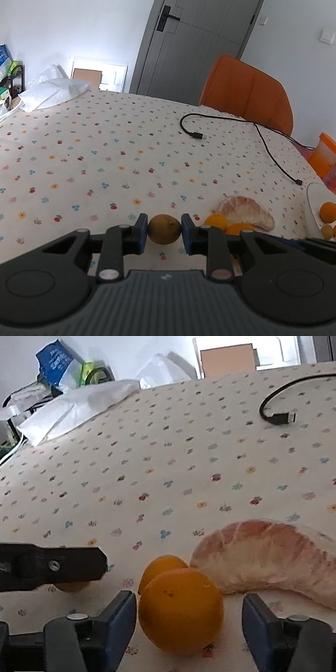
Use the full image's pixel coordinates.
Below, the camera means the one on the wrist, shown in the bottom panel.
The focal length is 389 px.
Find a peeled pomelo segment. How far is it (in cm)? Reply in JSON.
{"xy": [275, 562], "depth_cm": 18.2}
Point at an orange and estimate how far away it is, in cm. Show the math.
Pixel: (181, 610)
Edge pixels: (152, 642), (211, 582)
Size in the image = √((211 - 152)² + (642 - 582)²) = 84 px
Real size ≈ 3.6 cm
Depth = focal length · real size / size in the image = 389 · 3.6 / 84 = 16.7 cm
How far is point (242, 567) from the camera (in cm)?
18.8
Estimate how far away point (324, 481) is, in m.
0.245
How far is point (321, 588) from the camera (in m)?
0.167
